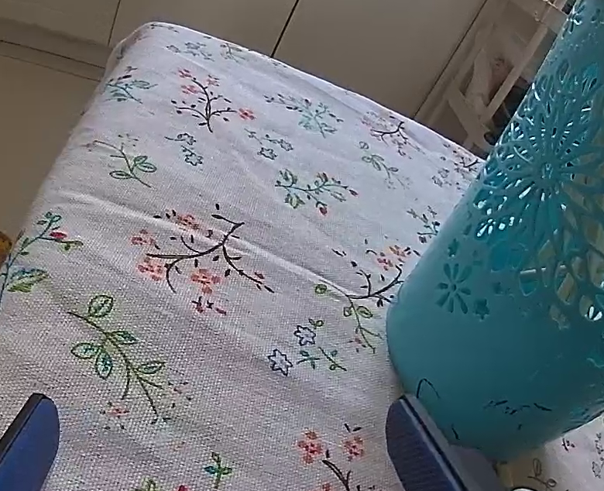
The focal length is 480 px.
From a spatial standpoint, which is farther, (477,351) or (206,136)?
(206,136)

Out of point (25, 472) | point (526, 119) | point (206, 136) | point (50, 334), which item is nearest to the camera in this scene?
point (25, 472)

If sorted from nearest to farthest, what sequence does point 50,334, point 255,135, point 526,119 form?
point 50,334 < point 526,119 < point 255,135

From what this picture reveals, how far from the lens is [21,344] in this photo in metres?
0.117

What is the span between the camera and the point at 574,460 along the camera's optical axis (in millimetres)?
204

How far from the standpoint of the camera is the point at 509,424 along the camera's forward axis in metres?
0.155

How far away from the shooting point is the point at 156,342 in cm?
14.1

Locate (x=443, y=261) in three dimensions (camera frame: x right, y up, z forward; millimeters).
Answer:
(54, -5, 175)

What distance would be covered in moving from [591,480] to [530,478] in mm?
59

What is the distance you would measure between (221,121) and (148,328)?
0.141 meters

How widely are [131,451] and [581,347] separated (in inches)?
5.33

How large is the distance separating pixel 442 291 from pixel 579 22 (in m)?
0.107

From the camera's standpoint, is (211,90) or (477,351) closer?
(477,351)

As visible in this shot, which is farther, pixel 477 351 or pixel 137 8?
pixel 137 8

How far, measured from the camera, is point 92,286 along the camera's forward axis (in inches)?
5.60

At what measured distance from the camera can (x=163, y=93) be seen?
0.241 meters

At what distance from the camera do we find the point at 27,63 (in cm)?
93.9

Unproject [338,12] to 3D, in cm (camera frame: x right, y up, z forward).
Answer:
(9.4, 50.5, 95.0)

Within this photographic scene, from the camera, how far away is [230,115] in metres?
0.257

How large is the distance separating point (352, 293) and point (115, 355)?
0.107m

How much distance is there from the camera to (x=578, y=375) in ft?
0.431

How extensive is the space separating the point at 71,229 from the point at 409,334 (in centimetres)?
13.3

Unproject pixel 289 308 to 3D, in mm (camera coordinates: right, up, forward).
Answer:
(-4, -24, 180)
